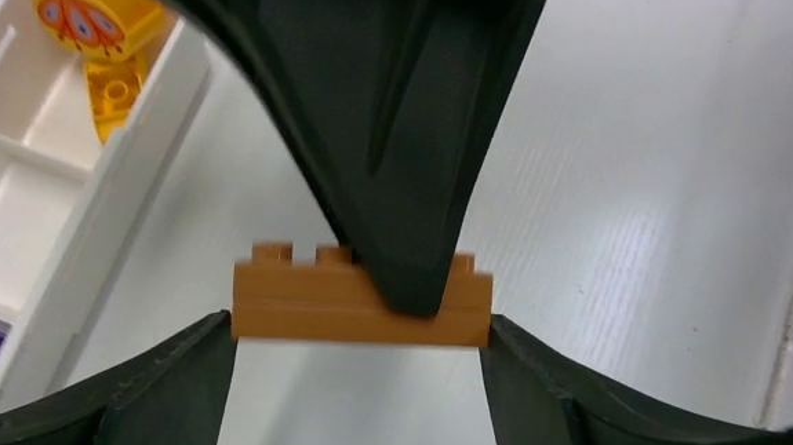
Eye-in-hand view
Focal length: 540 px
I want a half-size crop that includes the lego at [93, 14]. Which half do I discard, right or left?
right
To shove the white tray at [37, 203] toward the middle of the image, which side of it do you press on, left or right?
left
